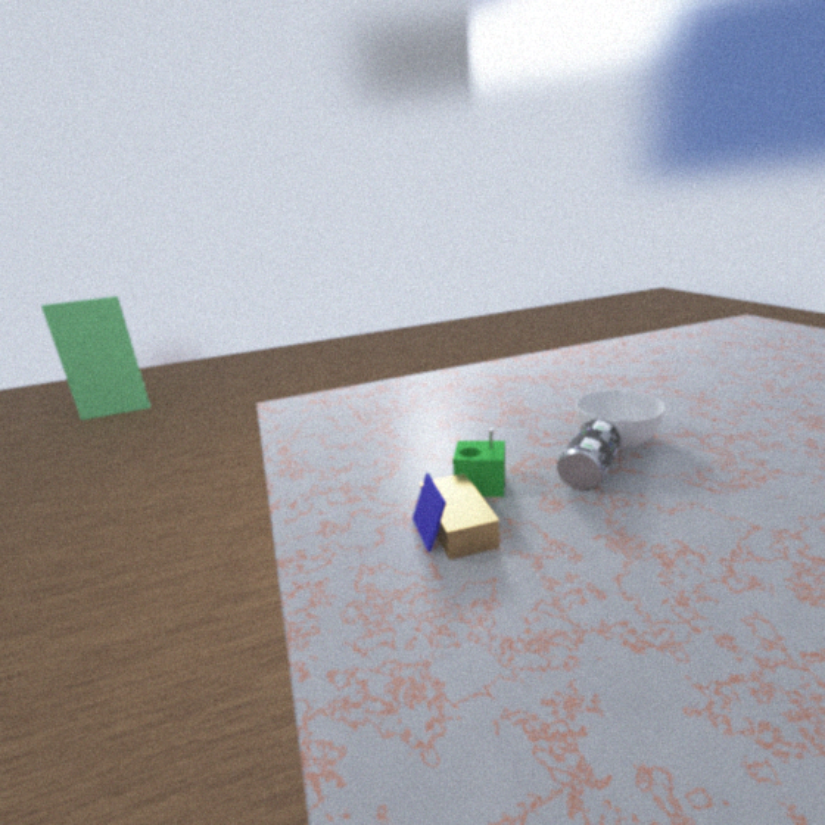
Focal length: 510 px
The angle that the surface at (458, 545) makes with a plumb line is 0 deg.
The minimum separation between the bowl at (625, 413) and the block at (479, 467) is 161 mm.
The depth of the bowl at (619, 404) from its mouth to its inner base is 60 mm.
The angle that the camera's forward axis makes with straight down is 68 deg.
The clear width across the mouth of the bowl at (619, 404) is 135 mm.
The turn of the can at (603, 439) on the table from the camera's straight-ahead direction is 34 deg.
